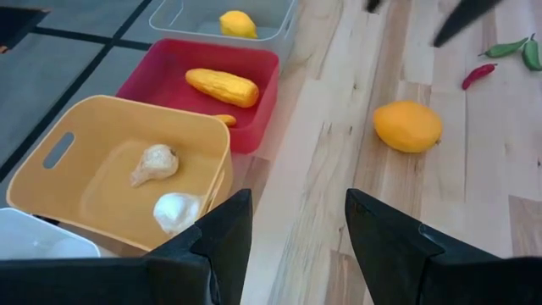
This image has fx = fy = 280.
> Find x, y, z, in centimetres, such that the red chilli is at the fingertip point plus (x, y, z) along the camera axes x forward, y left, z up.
(26.7, -28.1, 13.5)
